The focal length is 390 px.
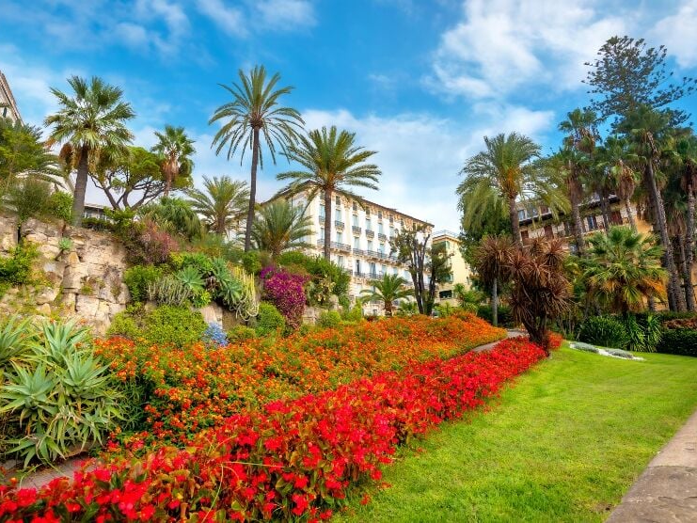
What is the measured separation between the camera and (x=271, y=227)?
89.0ft

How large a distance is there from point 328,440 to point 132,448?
10.5 ft

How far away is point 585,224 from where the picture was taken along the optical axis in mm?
50317

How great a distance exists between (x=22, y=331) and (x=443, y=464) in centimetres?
721

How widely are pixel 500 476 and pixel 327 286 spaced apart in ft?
57.6

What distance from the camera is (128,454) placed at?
4.99 meters

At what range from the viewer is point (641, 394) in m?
9.29

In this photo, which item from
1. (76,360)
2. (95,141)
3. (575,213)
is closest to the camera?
(76,360)

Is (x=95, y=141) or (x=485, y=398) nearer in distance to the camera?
(x=485, y=398)

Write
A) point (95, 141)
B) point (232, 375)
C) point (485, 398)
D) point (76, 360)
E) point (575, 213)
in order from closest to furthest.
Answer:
point (76, 360) → point (232, 375) → point (485, 398) → point (95, 141) → point (575, 213)

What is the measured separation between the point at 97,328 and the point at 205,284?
158 inches

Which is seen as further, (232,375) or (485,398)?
(485,398)

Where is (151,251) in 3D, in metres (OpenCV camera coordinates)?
(-7.64, -0.38, 14.55)

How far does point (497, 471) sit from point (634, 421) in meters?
3.71

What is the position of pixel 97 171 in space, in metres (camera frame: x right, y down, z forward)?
(-14.06, -5.02, 20.77)

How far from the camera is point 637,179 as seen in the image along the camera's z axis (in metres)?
31.0

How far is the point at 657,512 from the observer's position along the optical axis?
10.6 feet

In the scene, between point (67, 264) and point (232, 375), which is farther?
point (67, 264)

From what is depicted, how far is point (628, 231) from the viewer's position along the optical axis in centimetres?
2668

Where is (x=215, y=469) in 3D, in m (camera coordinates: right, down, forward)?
(-1.13, 1.77, 3.23)

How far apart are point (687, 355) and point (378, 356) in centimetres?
2185

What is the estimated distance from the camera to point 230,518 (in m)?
3.09

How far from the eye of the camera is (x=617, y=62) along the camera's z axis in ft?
133
